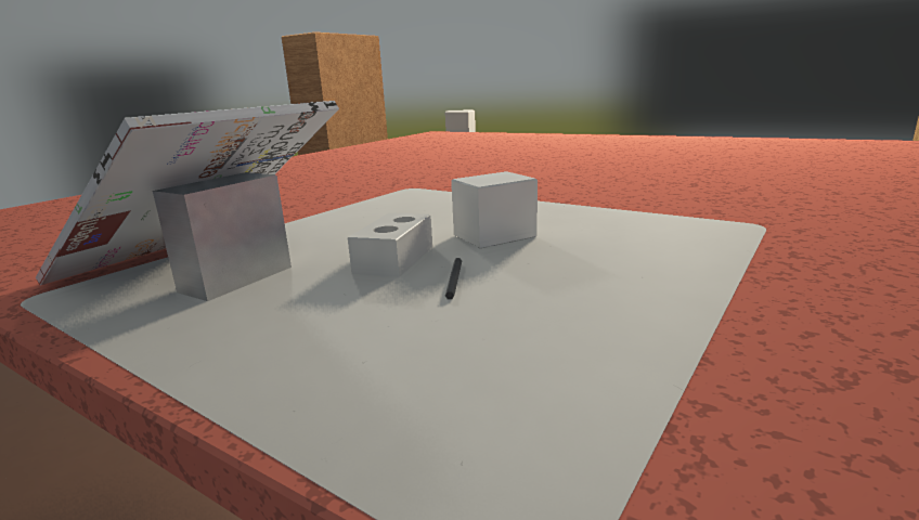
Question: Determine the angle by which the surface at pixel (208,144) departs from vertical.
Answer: 57°

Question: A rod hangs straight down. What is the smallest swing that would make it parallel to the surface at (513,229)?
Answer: 0°

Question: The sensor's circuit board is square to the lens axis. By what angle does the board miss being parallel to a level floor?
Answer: 71°

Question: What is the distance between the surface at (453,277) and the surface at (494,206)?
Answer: 3.5 inches

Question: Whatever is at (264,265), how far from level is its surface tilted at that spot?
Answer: 90°

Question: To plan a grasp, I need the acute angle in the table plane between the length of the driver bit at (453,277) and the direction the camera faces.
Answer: 5°

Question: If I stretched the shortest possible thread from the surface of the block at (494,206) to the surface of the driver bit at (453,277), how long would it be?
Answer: 1.4 inches

